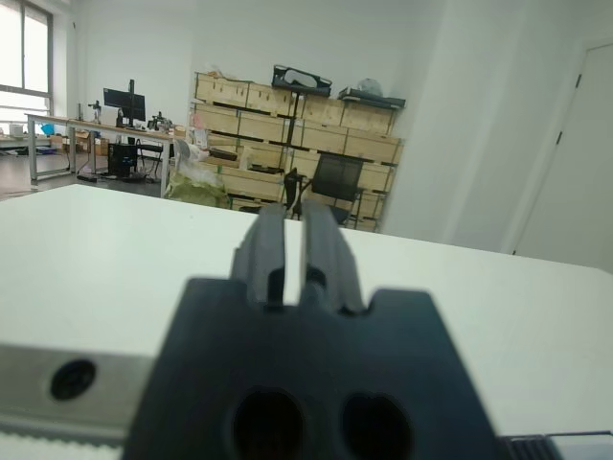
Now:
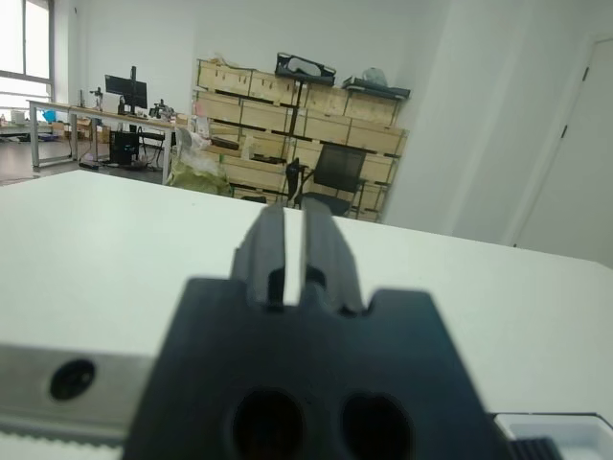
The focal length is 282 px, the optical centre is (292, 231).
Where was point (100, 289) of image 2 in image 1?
[94, 310]
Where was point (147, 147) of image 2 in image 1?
[145, 158]
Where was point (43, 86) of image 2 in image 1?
[42, 100]
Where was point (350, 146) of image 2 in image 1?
[347, 155]
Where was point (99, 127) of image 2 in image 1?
[97, 140]
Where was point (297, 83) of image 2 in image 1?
[294, 95]
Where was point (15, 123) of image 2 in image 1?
[14, 136]
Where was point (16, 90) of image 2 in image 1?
[15, 104]
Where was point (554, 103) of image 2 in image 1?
[548, 111]
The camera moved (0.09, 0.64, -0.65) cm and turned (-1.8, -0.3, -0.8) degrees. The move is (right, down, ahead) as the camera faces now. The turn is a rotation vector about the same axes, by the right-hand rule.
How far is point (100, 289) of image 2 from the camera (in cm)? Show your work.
Match in image 1: (94, 310)
Lens distortion: small
Corrected for the turn = (94, 310) rotated by (1.8, 0.3, 0.8) degrees = (97, 298)
Parallax in y = 298 - 289 = 9 px, too small to triangulate
Depth by eye ≈ 26.8 cm
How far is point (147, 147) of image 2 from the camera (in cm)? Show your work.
Match in image 1: (145, 158)
Lens distortion: small
Corrected for the turn = (145, 158) rotated by (1.8, 0.3, 0.8) degrees = (147, 147)
Parallax in x = 147 - 147 = 0 px, too small to triangulate
Depth by eye ≈ 413.2 cm
